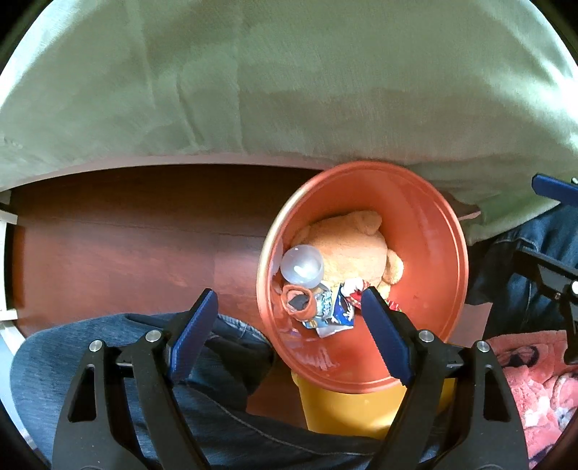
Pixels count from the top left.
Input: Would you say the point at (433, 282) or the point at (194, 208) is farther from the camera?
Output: The point at (194, 208)
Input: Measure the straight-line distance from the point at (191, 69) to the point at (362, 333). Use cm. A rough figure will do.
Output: 37 cm
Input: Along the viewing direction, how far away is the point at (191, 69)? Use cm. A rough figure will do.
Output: 10 cm
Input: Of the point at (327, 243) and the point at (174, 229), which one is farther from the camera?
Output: The point at (174, 229)
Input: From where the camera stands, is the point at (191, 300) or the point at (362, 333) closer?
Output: The point at (362, 333)
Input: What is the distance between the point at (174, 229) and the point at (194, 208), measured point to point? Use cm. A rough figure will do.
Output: 7 cm
